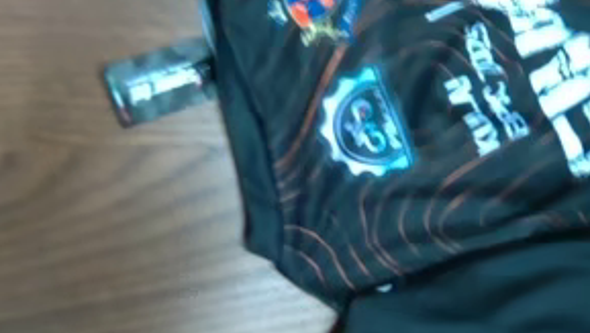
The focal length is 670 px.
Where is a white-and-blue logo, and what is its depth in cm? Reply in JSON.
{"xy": [366, 135], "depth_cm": 32.9}
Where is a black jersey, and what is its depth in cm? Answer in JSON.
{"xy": [582, 64], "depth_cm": 34.4}
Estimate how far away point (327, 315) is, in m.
0.35
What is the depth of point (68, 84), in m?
0.31
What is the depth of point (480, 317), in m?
0.34
